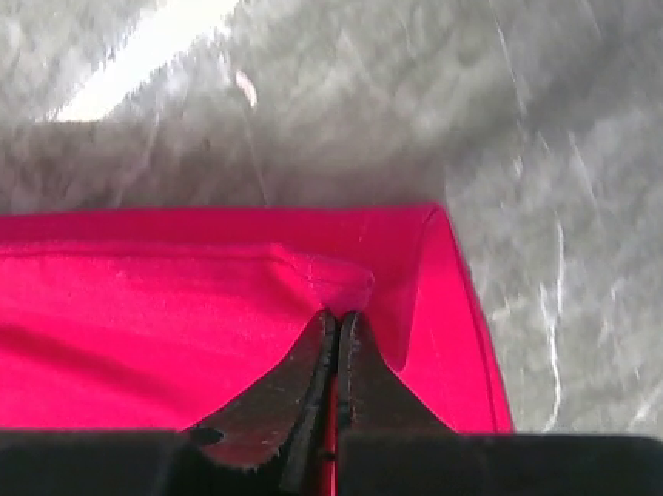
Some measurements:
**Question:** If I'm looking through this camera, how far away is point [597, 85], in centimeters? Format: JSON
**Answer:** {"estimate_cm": 15.6}

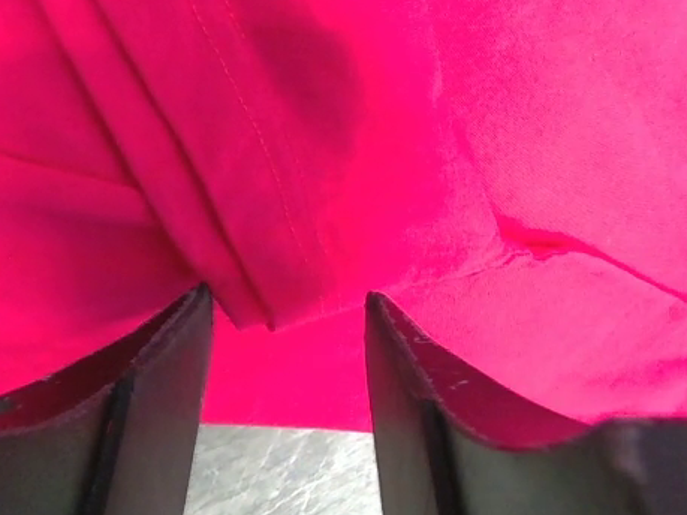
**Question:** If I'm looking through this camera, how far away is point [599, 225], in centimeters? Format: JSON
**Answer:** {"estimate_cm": 25.6}

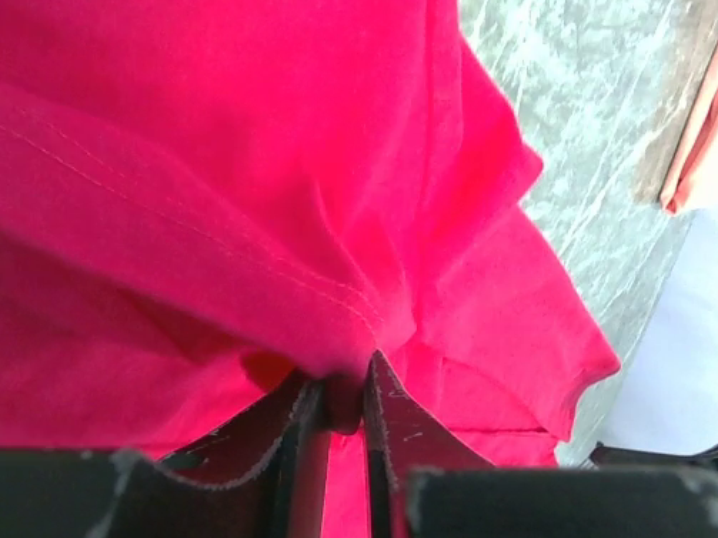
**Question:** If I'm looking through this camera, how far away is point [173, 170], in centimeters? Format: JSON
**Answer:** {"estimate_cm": 14.7}

